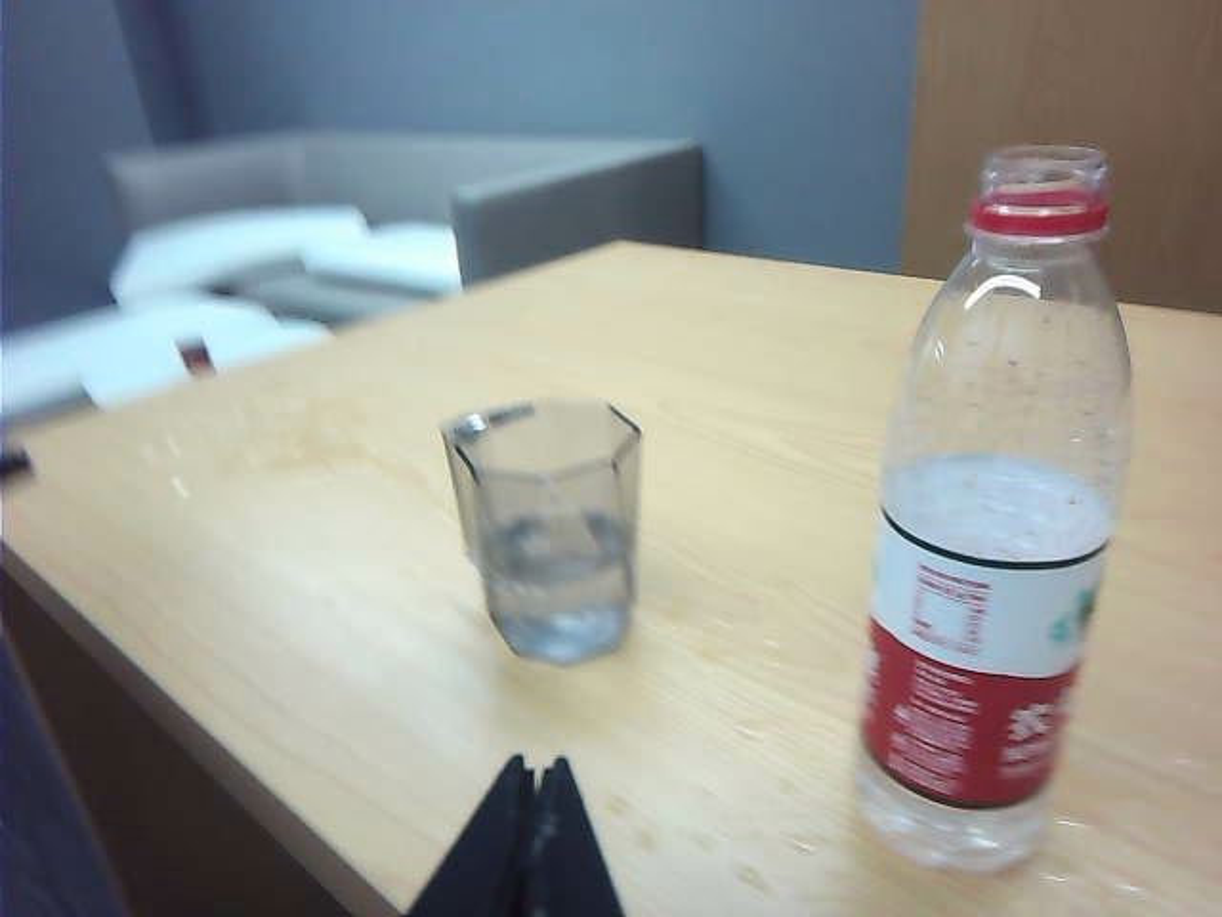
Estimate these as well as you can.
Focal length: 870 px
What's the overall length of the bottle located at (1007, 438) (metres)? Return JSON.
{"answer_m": 0.223}

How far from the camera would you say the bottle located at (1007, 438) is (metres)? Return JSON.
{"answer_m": 0.221}

